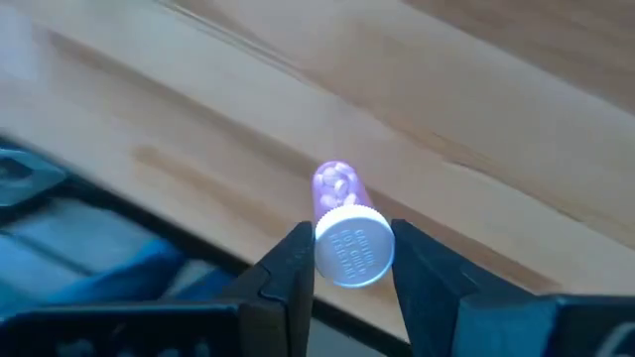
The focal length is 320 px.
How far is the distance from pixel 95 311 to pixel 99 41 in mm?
204

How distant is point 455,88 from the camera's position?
15.0 centimetres

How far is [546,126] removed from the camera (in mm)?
148

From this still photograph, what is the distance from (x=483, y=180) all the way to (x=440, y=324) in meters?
0.116

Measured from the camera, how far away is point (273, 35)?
0.159 meters

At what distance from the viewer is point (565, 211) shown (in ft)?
0.533

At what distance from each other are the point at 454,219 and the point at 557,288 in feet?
0.236

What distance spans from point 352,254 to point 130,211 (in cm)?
20.3

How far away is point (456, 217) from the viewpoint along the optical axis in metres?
0.177

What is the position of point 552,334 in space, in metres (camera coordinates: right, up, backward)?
(0.029, -0.019, -0.040)

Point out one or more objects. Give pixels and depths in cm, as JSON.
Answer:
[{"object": "pink bottle", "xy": [337, 188], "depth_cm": 12.3}]

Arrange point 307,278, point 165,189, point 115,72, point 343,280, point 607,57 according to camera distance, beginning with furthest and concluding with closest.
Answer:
point 165,189, point 115,72, point 607,57, point 343,280, point 307,278

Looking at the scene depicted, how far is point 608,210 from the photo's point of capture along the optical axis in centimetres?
15.7

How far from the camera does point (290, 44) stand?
0.159 m

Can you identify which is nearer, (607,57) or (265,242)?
(607,57)

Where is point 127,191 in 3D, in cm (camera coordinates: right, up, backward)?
(-14.0, -0.8, -22.8)

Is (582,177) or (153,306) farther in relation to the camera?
(582,177)

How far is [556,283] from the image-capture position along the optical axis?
180mm
